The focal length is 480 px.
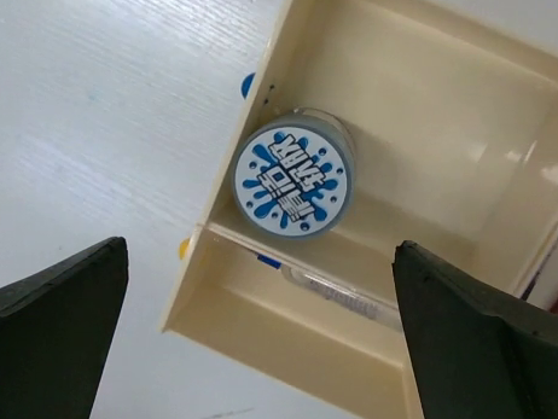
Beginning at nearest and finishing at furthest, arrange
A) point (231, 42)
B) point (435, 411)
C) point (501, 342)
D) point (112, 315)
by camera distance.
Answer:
point (501, 342), point (435, 411), point (112, 315), point (231, 42)

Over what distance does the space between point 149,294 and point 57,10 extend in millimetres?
209

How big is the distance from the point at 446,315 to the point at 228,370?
0.29m

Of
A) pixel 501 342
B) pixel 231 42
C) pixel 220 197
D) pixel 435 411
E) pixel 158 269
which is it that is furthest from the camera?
pixel 158 269

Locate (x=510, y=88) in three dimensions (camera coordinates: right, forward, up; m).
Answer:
(0.139, 0.280, 0.072)

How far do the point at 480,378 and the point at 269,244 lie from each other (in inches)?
7.14

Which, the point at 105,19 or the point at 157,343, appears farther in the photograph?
the point at 157,343

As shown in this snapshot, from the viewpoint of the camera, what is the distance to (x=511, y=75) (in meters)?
0.28

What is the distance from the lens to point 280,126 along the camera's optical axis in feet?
0.78

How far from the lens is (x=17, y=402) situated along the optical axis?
90 millimetres

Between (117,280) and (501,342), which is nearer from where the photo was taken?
(501,342)

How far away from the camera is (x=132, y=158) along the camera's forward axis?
1.081ft

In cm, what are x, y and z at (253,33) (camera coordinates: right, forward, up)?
(-1.6, 29.3, 11.1)

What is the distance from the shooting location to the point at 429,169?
0.30 meters

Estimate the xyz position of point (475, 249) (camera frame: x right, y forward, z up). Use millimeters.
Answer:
(127, 308, -26)

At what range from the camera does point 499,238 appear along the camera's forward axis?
0.28 meters

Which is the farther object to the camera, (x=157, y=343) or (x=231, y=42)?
(x=157, y=343)

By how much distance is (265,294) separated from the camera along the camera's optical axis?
34.2 centimetres

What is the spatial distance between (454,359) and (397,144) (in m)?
0.22

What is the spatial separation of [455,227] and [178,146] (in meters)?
0.19

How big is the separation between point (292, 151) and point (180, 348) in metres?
0.21

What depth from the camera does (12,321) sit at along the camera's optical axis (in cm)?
8.7

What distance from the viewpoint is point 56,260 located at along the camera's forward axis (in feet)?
1.19
